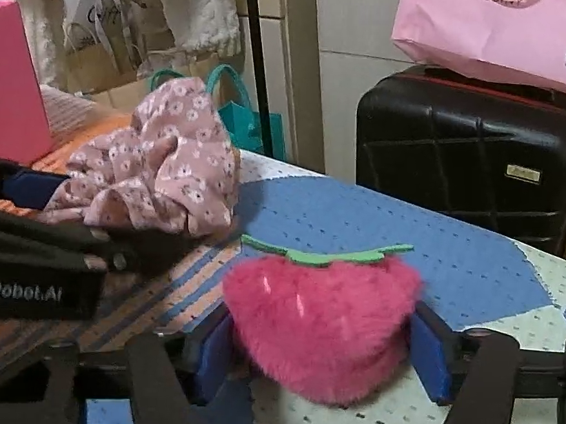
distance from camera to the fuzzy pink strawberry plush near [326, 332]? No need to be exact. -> Estimated at 0.12 meters.
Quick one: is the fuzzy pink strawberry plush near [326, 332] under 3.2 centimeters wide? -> no
